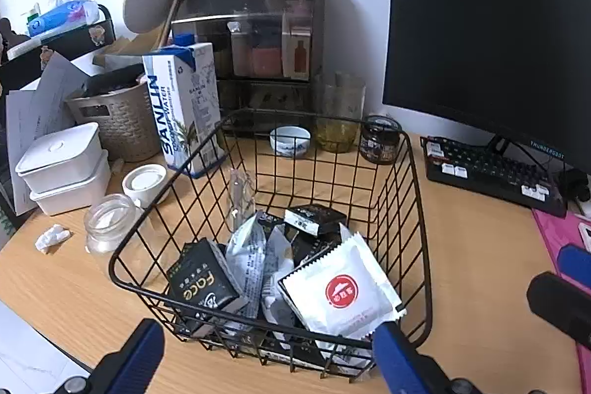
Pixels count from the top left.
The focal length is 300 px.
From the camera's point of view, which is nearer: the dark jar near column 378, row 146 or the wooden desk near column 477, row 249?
Between the dark jar near column 378, row 146 and the wooden desk near column 477, row 249, the lens is nearest to the wooden desk.

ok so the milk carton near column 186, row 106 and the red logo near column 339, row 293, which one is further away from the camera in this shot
Of the milk carton near column 186, row 106 and the red logo near column 339, row 293, the more remote from the camera is the milk carton.

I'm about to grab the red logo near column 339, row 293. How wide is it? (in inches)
The width of the red logo near column 339, row 293 is 0.9 inches.

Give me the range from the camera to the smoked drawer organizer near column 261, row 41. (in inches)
In camera coordinates, the smoked drawer organizer near column 261, row 41 has a depth of 15.8 inches.

